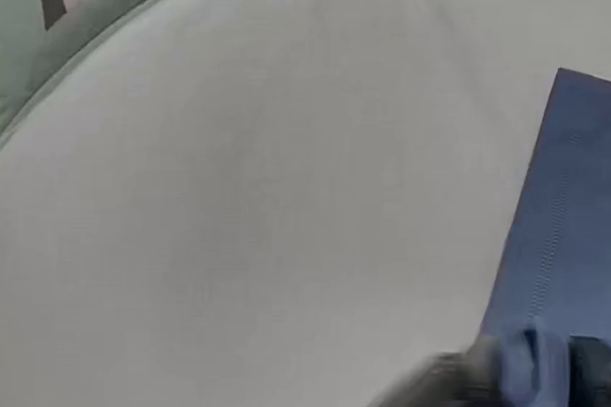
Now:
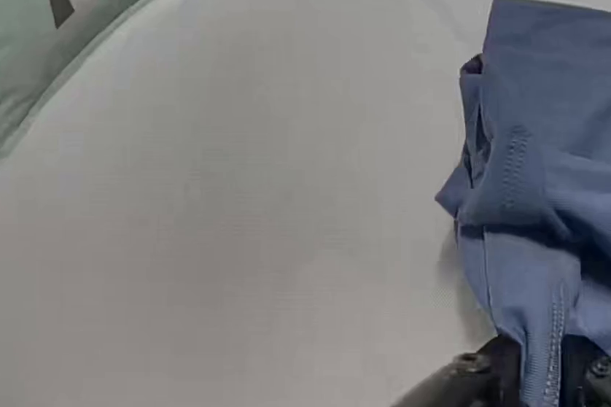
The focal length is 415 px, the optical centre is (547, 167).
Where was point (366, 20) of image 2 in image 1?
[379, 89]
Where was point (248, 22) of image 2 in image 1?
[243, 64]
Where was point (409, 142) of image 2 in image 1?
[409, 313]
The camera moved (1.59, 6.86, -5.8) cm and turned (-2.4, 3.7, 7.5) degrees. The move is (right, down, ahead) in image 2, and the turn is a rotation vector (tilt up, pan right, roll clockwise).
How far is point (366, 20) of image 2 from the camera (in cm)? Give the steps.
Same point in image 1: (379, 89)
Lens distortion: too large to triangulate
Depth: about 27.7 cm
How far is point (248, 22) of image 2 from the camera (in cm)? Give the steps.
Same point in image 1: (243, 64)
Lens distortion: too large to triangulate
Depth: about 27.1 cm
